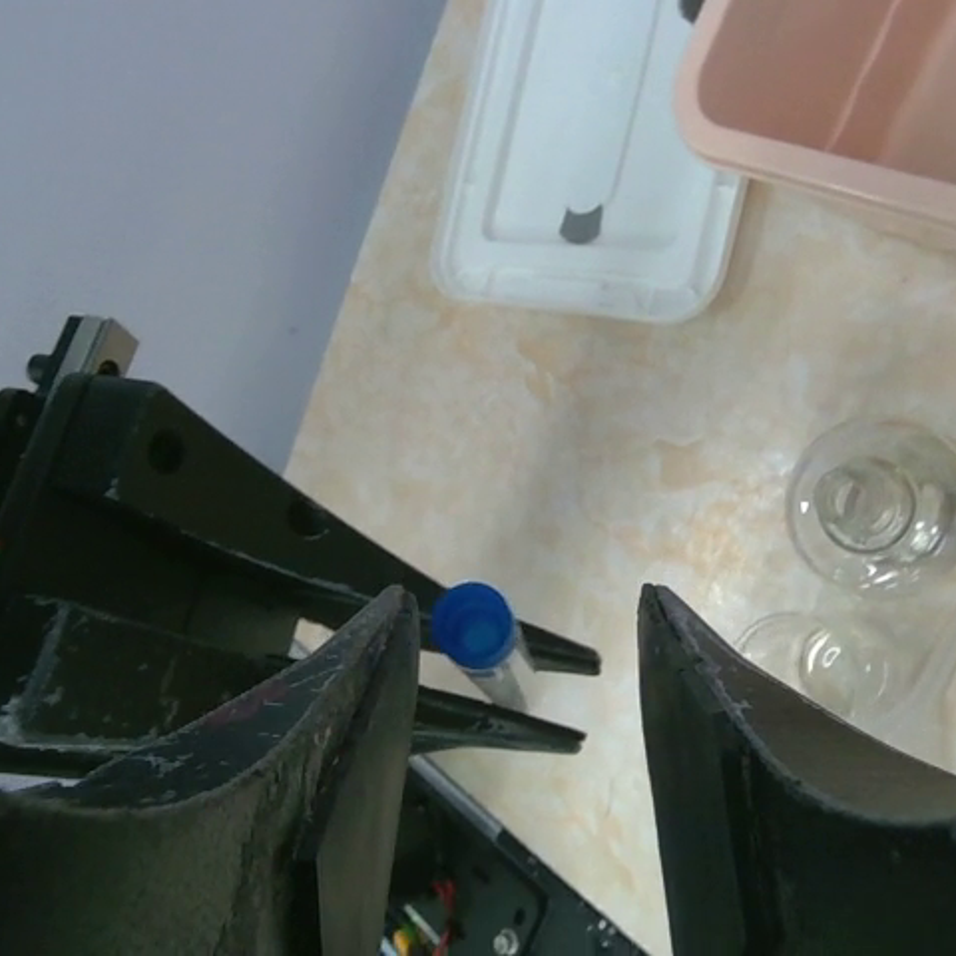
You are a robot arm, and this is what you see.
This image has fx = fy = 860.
Query: Please report the left/right offset of the cap at (471, 620) from the gripper. Answer in centimetres. Use signs: + is left.
Result: +0.9
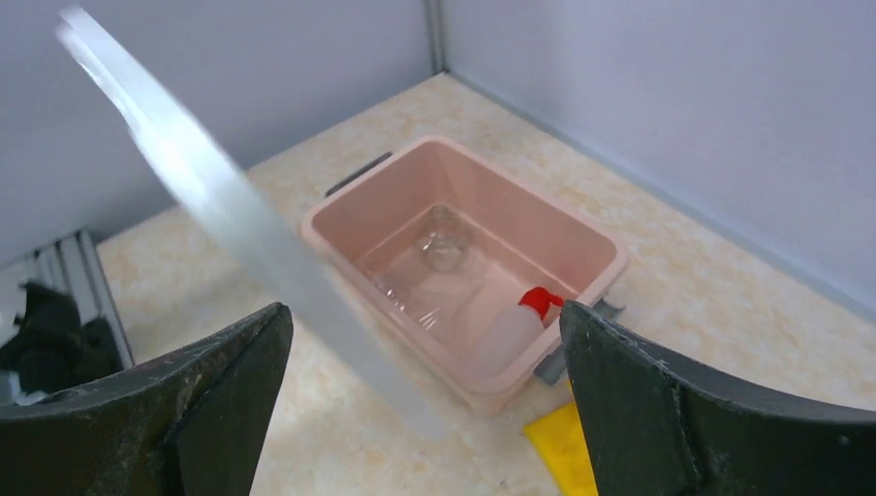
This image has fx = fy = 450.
Query: Please report the left/right offset of the pink bin at (591, 247) from the gripper. Answer in centimetres. Count left as positive.
Result: -16.0
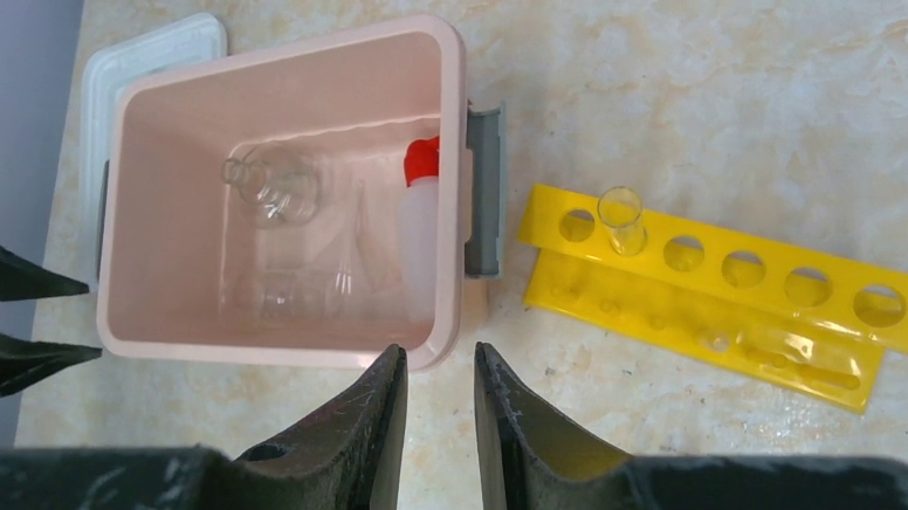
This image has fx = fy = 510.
Query: Please report the left/right offset of the flask at (273, 188) from the gripper. Answer in centimetres. Use signs: + is left.
Result: +16.2
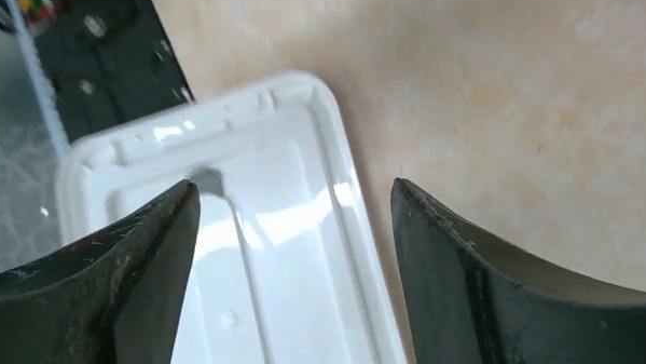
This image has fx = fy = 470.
Query: Please report the left/right offset of the white lid at (207, 144) from the gripper. Answer in centimetres. Count left as positive.
Result: +6.8
